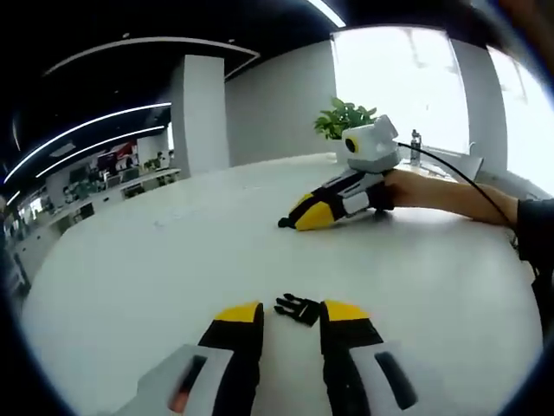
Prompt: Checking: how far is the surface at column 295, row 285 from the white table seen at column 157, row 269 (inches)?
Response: Around 6.3 inches.

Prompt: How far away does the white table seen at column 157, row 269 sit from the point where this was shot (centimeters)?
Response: Around 17.1 centimeters.

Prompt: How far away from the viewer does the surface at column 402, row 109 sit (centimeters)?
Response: Around 151.8 centimeters.

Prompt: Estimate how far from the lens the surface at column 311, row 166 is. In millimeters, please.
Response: Around 791 millimeters.

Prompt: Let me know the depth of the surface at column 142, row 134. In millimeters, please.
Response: Around 3866 millimeters.

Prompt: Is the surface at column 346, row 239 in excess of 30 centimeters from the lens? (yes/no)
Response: No.

